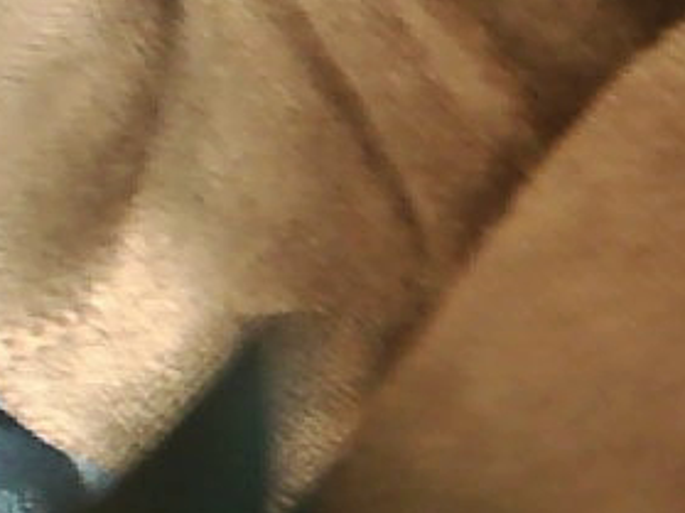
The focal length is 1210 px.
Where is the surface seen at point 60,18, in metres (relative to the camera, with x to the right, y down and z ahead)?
(-0.033, -0.028, 0.145)

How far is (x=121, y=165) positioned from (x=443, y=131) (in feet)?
0.14

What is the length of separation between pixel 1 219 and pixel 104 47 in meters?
0.03

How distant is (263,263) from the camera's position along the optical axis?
0.491ft

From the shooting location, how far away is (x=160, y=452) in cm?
9.5

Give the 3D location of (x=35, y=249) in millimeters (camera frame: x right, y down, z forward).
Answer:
(-37, -1, 156)

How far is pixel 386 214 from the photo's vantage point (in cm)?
14.4

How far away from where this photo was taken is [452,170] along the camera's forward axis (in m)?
0.14

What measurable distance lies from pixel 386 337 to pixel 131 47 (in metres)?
0.04

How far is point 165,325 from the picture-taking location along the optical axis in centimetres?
16.1

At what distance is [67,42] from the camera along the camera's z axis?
146mm

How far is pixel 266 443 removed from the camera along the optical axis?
0.11 m

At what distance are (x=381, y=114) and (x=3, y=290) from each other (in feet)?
0.17

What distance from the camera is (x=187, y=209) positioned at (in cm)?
15.2

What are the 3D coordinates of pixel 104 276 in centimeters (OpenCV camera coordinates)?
(-3.0, 0.2, 16.1)

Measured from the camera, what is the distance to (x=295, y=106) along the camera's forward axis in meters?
0.14
